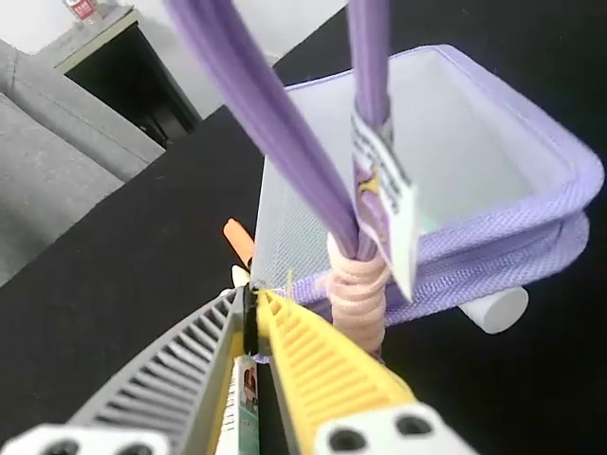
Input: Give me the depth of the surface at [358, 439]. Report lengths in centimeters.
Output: 7.2
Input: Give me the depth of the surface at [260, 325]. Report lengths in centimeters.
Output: 12.1
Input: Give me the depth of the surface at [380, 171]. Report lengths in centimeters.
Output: 8.3
